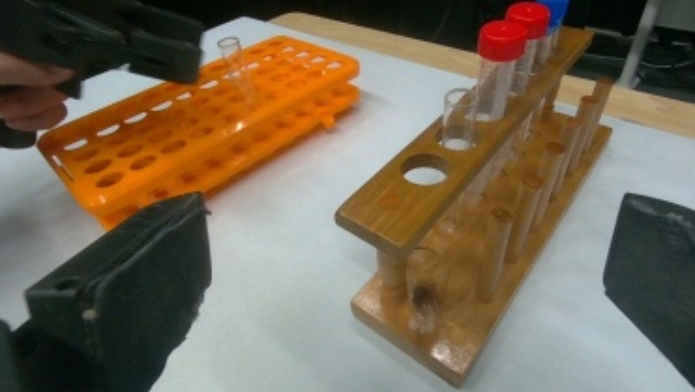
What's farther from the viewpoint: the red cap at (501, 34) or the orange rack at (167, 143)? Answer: orange rack
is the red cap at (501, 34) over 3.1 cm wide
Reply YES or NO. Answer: NO.
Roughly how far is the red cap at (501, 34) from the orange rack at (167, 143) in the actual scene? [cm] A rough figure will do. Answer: 23
